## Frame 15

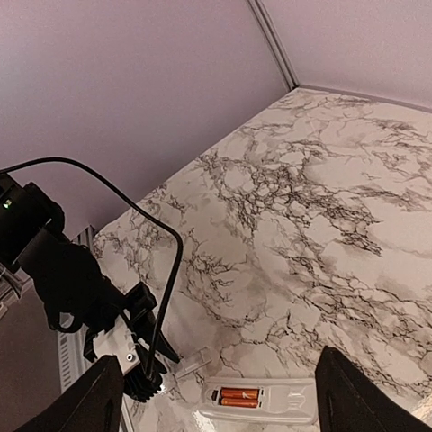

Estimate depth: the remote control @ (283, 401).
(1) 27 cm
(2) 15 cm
(1) 27 cm
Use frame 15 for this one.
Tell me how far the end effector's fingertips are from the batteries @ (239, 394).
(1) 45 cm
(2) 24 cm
(2) 24 cm
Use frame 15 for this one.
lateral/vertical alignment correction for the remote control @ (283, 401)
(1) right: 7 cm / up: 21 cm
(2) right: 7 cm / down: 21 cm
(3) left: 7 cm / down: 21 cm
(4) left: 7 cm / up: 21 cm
(2) right: 7 cm / down: 21 cm
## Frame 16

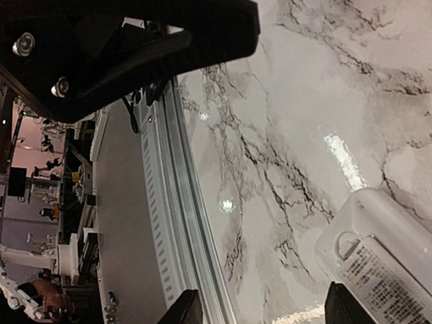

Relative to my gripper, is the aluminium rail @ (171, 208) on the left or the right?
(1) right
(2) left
(2) left
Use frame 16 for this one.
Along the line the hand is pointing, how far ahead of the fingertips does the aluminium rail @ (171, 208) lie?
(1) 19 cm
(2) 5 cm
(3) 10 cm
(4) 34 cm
(1) 19 cm
